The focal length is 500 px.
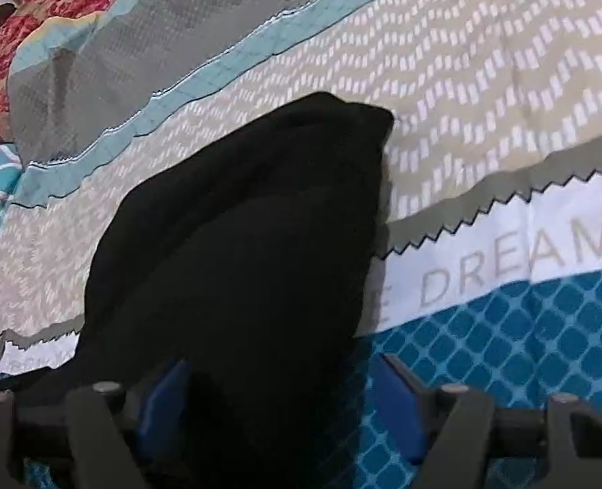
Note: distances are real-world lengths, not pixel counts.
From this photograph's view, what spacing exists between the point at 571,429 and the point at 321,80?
1.145 ft

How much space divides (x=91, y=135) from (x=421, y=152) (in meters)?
0.67

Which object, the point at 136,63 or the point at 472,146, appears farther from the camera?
the point at 136,63

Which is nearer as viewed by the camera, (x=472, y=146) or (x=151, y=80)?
(x=472, y=146)

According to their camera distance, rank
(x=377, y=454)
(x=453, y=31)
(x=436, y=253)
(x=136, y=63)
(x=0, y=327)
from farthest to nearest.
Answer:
(x=136, y=63) > (x=0, y=327) > (x=453, y=31) > (x=436, y=253) > (x=377, y=454)

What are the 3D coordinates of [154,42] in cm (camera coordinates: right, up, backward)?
(-22.8, 31.9, -72.7)

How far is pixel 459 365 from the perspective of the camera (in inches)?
6.88

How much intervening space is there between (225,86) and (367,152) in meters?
0.33

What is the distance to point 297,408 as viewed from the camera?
0.525 ft

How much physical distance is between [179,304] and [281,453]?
6.3 centimetres

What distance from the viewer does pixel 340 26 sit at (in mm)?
423

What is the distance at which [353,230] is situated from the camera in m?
0.21

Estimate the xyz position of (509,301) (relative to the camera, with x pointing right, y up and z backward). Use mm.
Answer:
(77, -21, -174)

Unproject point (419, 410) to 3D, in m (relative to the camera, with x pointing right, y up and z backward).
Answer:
(0.023, -0.032, -0.093)

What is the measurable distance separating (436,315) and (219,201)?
0.369 feet

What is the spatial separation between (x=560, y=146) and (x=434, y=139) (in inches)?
3.08

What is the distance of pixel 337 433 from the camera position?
0.626 ft

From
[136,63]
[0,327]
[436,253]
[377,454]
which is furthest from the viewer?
[136,63]

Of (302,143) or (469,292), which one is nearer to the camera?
(469,292)

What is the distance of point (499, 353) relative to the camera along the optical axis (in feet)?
0.54

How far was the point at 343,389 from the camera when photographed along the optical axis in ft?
0.66

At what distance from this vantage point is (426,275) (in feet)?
0.69

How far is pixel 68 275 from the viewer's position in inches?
18.97
